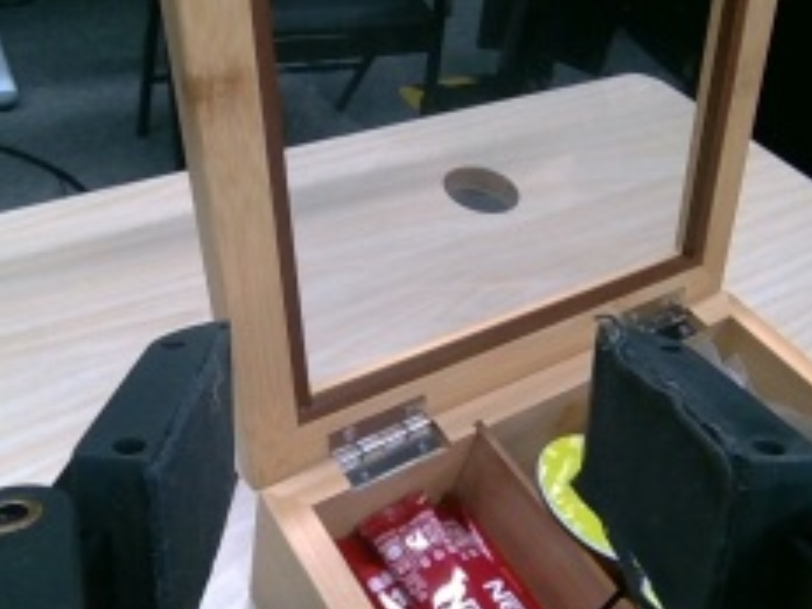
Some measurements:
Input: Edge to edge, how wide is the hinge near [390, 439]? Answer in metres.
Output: 0.018 metres
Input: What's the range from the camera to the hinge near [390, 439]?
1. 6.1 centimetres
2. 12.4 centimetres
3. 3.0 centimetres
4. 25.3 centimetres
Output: 4.
